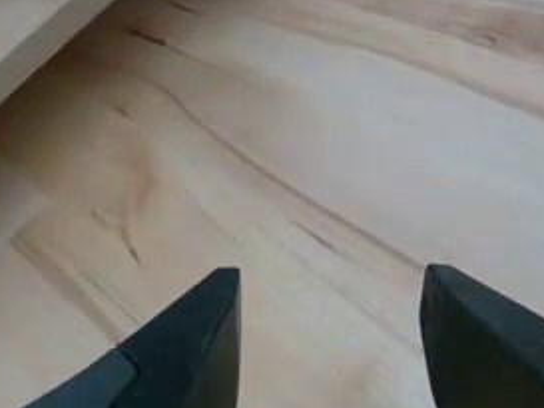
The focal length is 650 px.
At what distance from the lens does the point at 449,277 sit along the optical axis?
10.0 centimetres

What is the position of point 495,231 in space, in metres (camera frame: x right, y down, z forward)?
(0.061, 0.007, 0.176)

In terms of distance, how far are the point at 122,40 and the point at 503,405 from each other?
252 millimetres

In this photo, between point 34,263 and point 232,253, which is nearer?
point 232,253

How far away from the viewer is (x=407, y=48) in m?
0.227

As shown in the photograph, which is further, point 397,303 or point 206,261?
point 206,261

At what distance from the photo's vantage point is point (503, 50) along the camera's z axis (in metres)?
0.213

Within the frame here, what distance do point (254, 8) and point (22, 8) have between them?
0.301 feet

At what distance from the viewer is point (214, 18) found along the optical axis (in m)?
0.275

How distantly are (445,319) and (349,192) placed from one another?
110 millimetres

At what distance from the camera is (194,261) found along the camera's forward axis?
20.2 cm

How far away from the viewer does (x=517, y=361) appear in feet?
0.234

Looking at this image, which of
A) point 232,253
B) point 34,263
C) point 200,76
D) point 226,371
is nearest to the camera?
point 226,371

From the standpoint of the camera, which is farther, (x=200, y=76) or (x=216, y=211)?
(x=200, y=76)

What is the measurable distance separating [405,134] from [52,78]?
0.166 meters

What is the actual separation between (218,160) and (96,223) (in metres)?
0.048

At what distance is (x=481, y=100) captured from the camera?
0.204 meters

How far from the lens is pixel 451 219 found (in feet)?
0.599

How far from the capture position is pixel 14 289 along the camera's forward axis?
8.67 inches

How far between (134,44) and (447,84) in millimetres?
141

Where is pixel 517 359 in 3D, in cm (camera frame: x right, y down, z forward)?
(2.7, 1.7, 7.2)

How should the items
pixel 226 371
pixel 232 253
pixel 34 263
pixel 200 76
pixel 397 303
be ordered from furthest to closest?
pixel 200 76, pixel 34 263, pixel 232 253, pixel 397 303, pixel 226 371

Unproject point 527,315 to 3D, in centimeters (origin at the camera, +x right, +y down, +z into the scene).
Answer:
(3.3, 1.5, 8.5)
